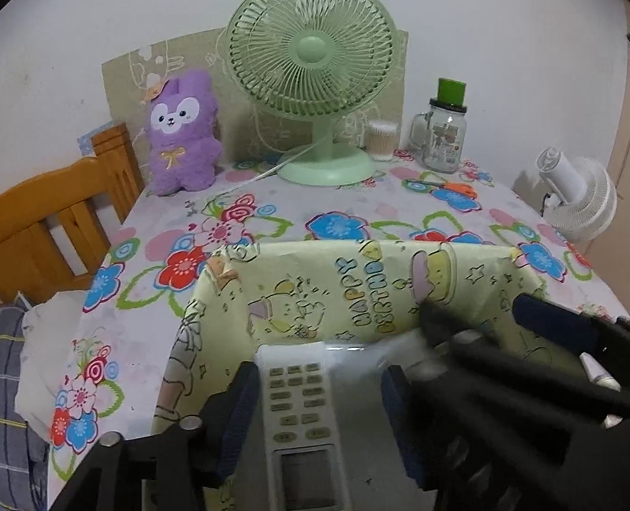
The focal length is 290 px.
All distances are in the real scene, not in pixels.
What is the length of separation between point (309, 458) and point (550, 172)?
2.670ft

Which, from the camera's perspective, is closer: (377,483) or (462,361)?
(462,361)

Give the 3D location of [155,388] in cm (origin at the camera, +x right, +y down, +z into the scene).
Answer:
(-12.8, 10.1, 18.3)

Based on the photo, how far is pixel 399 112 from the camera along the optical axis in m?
0.55

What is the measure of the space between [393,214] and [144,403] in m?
0.35

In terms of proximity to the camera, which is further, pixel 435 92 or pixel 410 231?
pixel 435 92

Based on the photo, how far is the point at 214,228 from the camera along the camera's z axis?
35.1 centimetres

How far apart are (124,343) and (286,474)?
0.636 feet

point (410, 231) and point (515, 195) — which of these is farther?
point (515, 195)

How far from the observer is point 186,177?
1.411 ft

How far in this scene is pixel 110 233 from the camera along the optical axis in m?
0.55

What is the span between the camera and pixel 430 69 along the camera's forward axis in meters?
0.49

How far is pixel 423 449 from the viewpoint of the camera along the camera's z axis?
5.7 cm

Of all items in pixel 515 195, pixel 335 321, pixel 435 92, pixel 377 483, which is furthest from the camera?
pixel 435 92

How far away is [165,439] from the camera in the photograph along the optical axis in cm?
6.0

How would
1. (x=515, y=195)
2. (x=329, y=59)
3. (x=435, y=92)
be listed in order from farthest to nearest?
(x=435, y=92) > (x=515, y=195) > (x=329, y=59)

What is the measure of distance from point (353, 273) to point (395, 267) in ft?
0.08

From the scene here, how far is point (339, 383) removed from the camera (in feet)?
0.57

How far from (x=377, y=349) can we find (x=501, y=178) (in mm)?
787

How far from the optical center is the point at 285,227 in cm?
34.4

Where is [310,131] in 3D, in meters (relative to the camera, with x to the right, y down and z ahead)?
(-0.009, -0.254, 0.544)

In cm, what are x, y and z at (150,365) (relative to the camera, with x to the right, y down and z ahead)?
(-14.0, 8.8, 19.9)

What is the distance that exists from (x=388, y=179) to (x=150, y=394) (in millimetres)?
443
